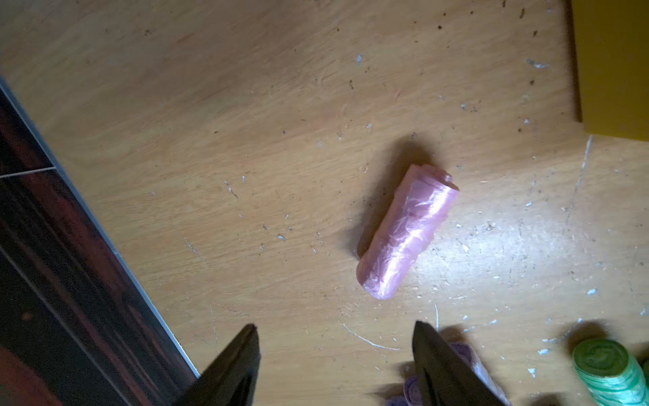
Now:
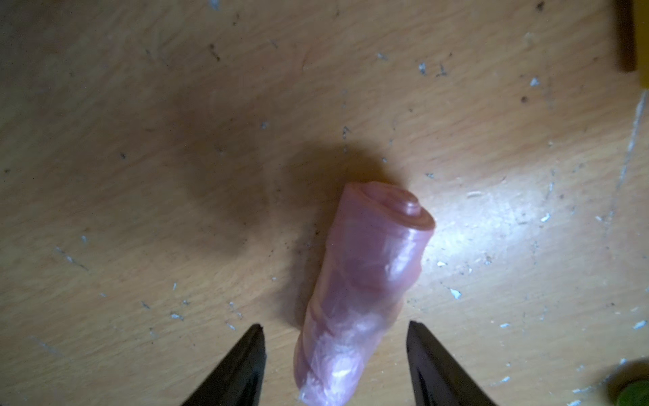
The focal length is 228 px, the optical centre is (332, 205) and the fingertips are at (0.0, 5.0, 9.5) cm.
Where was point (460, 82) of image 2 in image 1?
[483, 116]
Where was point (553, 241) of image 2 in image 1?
[533, 220]
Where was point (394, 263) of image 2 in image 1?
[436, 204]
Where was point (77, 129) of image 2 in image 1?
[264, 114]
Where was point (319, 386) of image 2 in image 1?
[377, 279]
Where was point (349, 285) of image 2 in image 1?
[408, 215]
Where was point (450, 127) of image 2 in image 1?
[475, 140]
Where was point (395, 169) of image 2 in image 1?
[439, 160]
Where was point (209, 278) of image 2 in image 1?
[310, 214]
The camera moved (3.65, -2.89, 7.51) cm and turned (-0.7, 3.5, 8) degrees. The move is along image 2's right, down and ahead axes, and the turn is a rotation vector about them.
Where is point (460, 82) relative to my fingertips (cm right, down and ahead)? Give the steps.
Same point in image 1: (483, 116)
Lens distortion: small, but non-square pixels can throw off triangulation
Depth by eye ≈ 8.7 cm
Right of the camera ≈ 4.9 cm
Down from the camera ≈ -4.4 cm
Offset = (right, down, depth) - fingertips = (4.9, -4.4, 8.7) - (0.0, 5.0, 9.5) = (4.9, -9.4, -0.8) cm
Between the fingers? no
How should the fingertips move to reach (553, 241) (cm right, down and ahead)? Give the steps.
Same point in image 1: (533, 220)
Lens distortion: small
Without the rotation = (533, 220) rotated by (0.7, -3.5, -8) degrees = (509, 191)
Parallax in y = 191 - 241 = -50 px
Pixels from centre = 191 - 205 = -14 px
Depth = (focal length × move down - pixels from centre × move ahead) / parallax = (228 × (-2.89) - (-14) × 7.51) / (-50) = (-658.92 - (-105.14)) / (-50) = -553.78 / (-50) = 11.1 cm
Right of the camera ≈ 10.8 cm
Down from the camera ≈ 1.6 cm
Offset = (right, down, depth) - fingertips = (10.8, 1.6, 11.1) - (0.0, 5.0, 9.5) = (10.8, -3.4, 1.6) cm
Between the fingers? no
